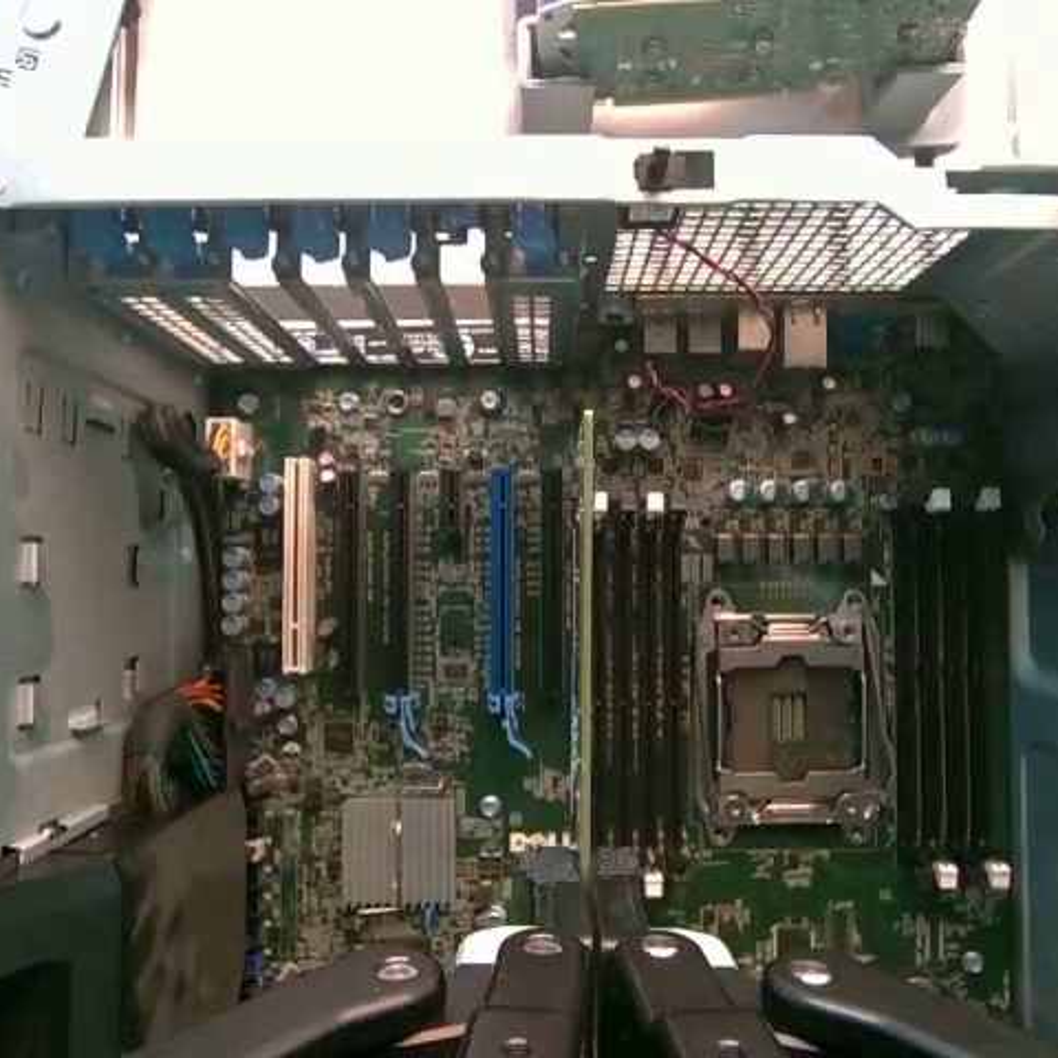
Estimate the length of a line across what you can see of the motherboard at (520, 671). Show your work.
Actual span ≈ 30.2 cm
Endpoints: (258, 678), (1001, 660)
Apparent span = √((1001 - 258)² + (678 - 660)²) = 743 px
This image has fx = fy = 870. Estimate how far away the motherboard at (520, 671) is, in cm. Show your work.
Depth = focal length · actual span / apparent span = 870 · 30.2 / 743 = 35.4 cm
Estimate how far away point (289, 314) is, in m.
0.288
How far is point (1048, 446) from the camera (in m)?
0.325
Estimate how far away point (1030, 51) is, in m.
0.389
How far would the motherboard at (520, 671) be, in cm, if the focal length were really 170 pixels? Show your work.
Depth = focal length · actual span / apparent span = 170 · 30.2 / 743 = 6.9 cm
